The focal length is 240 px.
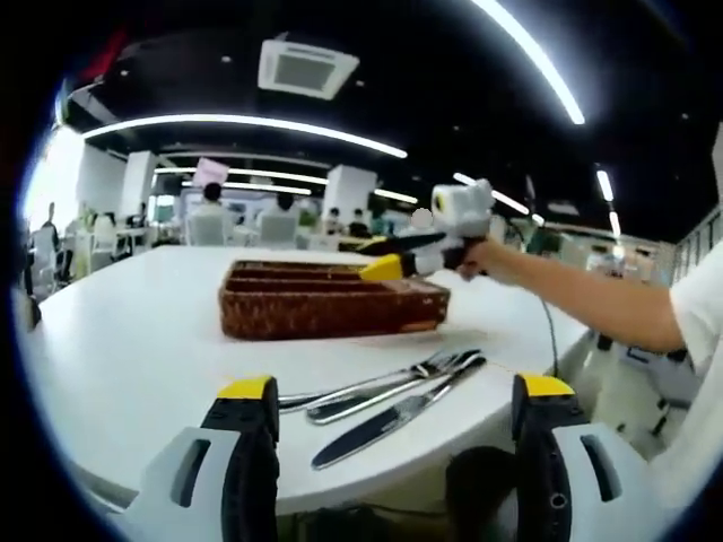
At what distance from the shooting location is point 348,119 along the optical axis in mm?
2903

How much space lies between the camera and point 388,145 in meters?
3.614

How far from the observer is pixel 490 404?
17.8 cm

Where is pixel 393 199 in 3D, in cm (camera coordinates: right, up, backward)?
(17.5, 156.6, -458.5)

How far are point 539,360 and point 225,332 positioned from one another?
40.1cm

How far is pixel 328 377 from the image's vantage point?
0.200 metres

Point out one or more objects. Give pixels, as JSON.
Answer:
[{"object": "white round table", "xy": [136, 328]}]

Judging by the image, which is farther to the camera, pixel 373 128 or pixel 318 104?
pixel 373 128

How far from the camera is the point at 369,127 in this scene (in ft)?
10.172

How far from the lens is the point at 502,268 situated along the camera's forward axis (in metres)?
0.298

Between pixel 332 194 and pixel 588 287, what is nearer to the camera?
pixel 588 287

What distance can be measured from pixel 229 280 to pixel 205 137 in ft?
16.052

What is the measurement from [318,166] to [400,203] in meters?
1.856

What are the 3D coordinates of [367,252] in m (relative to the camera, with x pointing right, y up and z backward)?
(-0.026, 0.039, -0.358)

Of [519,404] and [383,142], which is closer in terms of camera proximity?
[519,404]

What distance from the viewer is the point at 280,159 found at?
406.6 centimetres

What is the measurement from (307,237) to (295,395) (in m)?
2.882

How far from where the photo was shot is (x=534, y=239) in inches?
63.06
